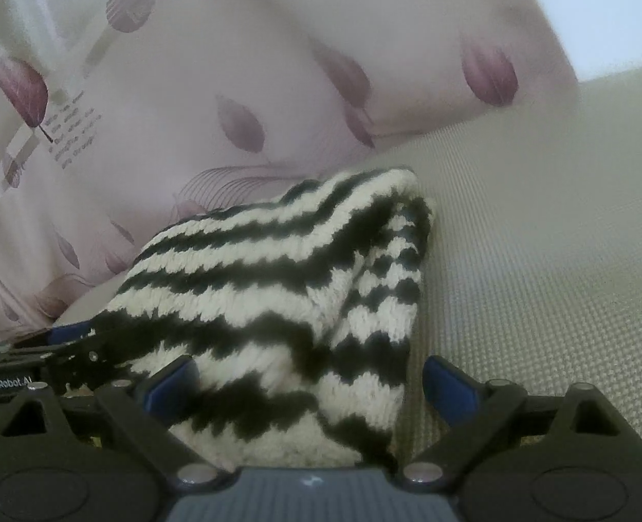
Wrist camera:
camera-to-point 115,160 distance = 19.1 inches
point 200,261 depth estimate = 8.2 inches
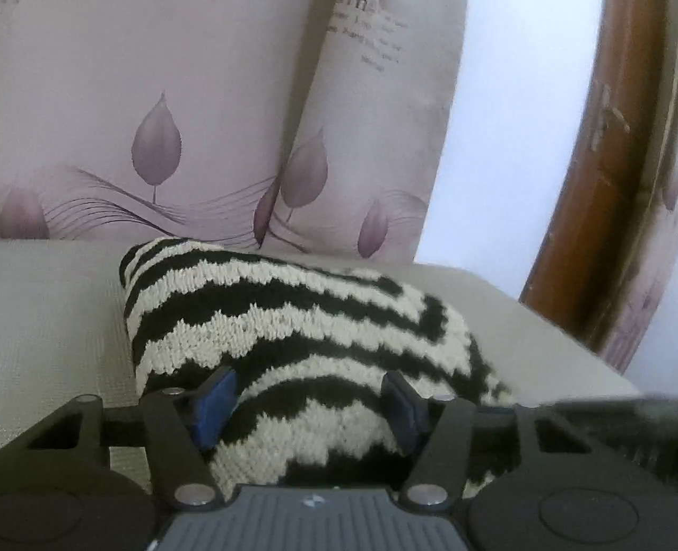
camera-to-point 577,16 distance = 22.2 inches
point 422,267 depth estimate = 23.5 inches
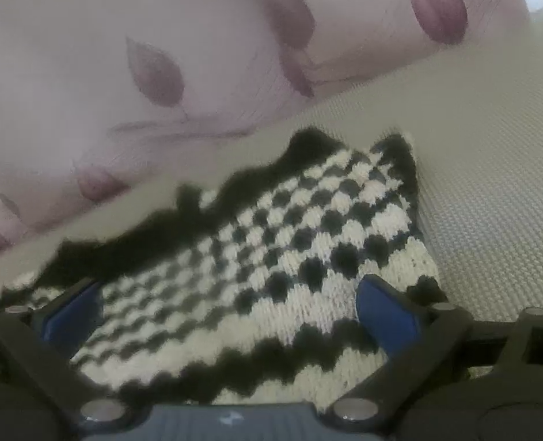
camera-to-point 220,10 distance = 15.0 inches
point 502,118 depth estimate = 9.6 inches
